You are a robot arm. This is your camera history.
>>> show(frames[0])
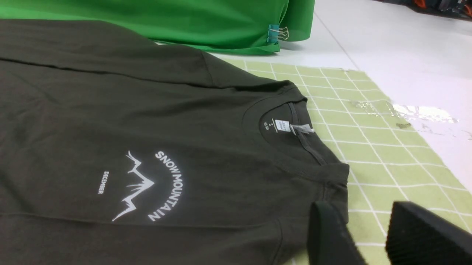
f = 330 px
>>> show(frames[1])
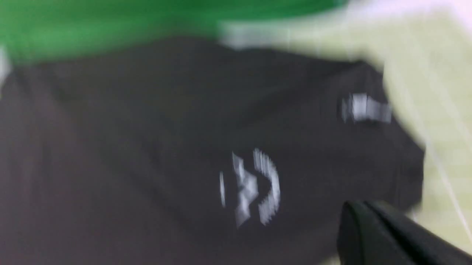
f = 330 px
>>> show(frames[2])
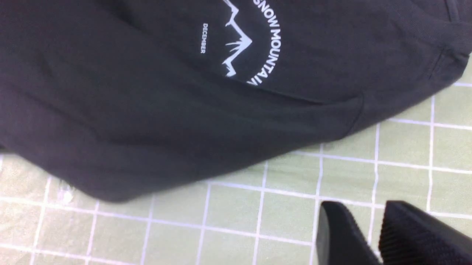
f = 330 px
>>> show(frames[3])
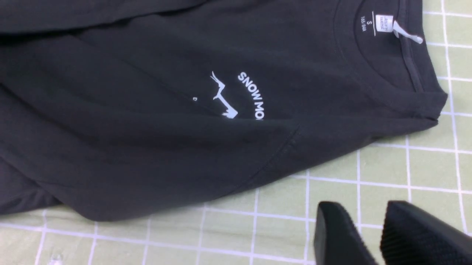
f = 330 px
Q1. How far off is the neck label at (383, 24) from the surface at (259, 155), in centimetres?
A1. 20.4 cm

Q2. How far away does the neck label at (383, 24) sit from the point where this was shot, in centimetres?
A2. 37.0 cm

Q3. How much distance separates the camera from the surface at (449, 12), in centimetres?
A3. 38.2 cm

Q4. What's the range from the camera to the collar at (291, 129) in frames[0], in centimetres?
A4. 43.5 cm

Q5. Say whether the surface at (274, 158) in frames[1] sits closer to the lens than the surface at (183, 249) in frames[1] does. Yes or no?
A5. no

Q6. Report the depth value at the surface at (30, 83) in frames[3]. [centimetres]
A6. 34.1 cm

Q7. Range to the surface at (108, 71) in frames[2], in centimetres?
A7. 31.0 cm

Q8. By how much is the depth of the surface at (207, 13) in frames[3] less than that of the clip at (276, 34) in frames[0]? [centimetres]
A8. 27.3 cm

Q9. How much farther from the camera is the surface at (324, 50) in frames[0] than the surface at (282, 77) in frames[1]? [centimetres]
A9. 20.0 cm

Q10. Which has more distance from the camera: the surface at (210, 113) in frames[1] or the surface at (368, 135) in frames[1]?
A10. the surface at (210, 113) in frames[1]

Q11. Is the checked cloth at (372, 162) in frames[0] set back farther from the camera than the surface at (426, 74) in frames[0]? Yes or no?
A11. no

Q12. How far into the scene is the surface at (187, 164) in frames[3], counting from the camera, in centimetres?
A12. 32.4 cm

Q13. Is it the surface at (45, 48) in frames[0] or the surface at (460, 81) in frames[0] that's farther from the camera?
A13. the surface at (460, 81) in frames[0]

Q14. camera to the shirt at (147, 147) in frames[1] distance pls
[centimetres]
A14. 48.5 cm

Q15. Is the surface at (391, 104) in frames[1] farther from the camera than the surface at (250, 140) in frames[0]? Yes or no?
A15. yes

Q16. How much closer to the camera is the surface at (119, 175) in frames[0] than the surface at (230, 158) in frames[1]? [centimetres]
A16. 12.9 cm

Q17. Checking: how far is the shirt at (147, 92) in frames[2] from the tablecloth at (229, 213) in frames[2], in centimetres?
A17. 13.3 cm

